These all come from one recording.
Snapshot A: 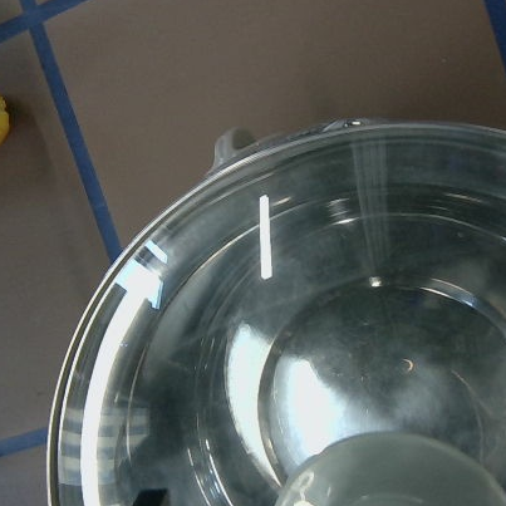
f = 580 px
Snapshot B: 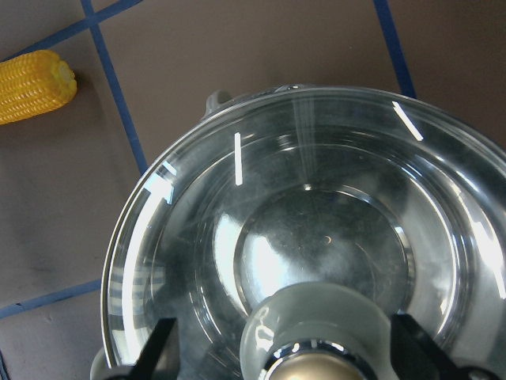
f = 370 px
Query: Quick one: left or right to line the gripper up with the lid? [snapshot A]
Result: Right.
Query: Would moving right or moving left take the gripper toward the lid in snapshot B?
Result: Right.
